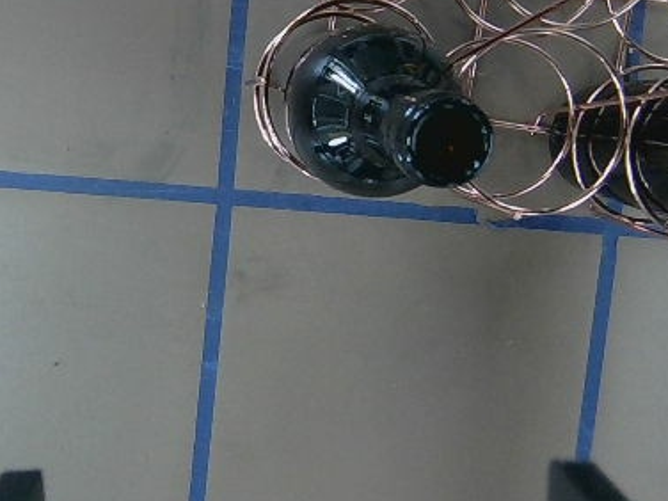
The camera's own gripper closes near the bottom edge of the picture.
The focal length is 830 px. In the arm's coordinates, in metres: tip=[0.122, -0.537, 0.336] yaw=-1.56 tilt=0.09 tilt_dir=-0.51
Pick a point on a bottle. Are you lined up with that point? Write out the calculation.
Bottle: pixel (386, 143)
Spot straight below the gripper: (229, 267)
Gap right in the image ≈ 0.042 m
Gap up in the image ≈ 0.068 m
Image right, in the arm's axes = (cos(yaw), sin(yaw)) = (cos(-1.56), sin(-1.56)) = (0.011, -1.000)
Image up, in the arm's axes = (-sin(yaw), cos(yaw)) = (1.000, 0.011)
Move = gap right × image right + gap up × image up = 0.042 × (0.011, -1.000) + 0.068 × (1.000, 0.011) = (0.068, -0.041) m
Goal = tip + move = (0.122, -0.537) + (0.068, -0.041) = (0.190, -0.578) m
Length of the move = √(0.068² + (-0.041)²) = 0.079 m
Lined up (within 0.02 m)? 0.079 ≥ 0.02, so no
